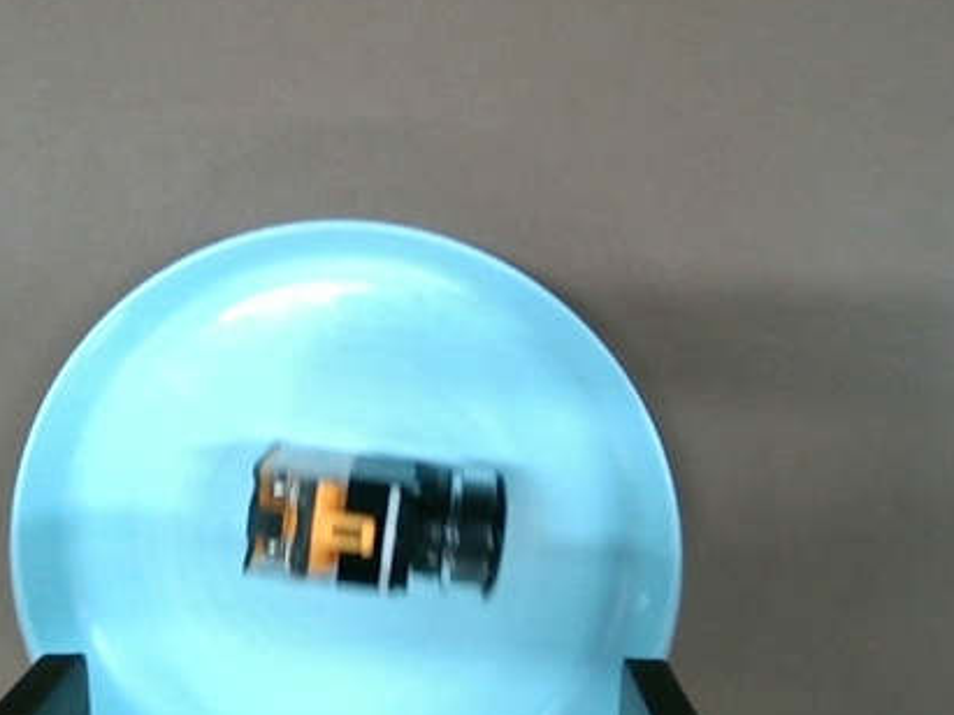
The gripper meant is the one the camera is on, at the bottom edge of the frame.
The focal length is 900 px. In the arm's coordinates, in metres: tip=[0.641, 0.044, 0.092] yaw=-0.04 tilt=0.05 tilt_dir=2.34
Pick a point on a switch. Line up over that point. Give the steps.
Switch: at (377, 518)
Going straight down, the gripper lands at: (380, 599)
Gap right in the picture ~ 0.000 m
Gap up in the picture ~ 0.021 m
Picture right, in the arm's axes = (cos(yaw), sin(yaw)) = (cos(-0.04), sin(-0.04)) = (0.999, -0.040)
Picture up, in the arm's axes = (-sin(yaw), cos(yaw)) = (0.040, 0.999)
Move = gap right * picture right + gap up * picture up = 0.000 * (0.999, -0.040) + 0.021 * (0.040, 0.999) = (0.001, 0.021) m
New position = tip + move = (0.641, 0.044) + (0.001, 0.021) = (0.642, 0.065) m
Distance to move = sqrt(0.001**2 + 0.021**2) = 0.021 m
Already lined up (within 0.02 m)? 0.021 >= 0.02, so no
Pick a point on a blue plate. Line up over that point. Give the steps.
Blue plate: at (128, 495)
Going straight down, the gripper lands at: (380, 599)
Gap right in the picture ~ -0.074 m
Gap up in the picture ~ 0.021 m
Picture right, in the arm's axes = (cos(yaw), sin(yaw)) = (cos(-0.04), sin(-0.04)) = (0.999, -0.040)
Picture up, in the arm's axes = (-sin(yaw), cos(yaw)) = (0.040, 0.999)
Move = gap right * picture right + gap up * picture up = -0.074 * (0.999, -0.040) + 0.021 * (0.040, 0.999) = (-0.073, 0.024) m
New position = tip + move = (0.641, 0.044) + (-0.073, 0.024) = (0.568, 0.068) m
Distance to move = sqrt((-0.073)**2 + 0.024**2) = 0.077 m
Already lined up (within 0.02 m)? 0.077 >= 0.02, so no
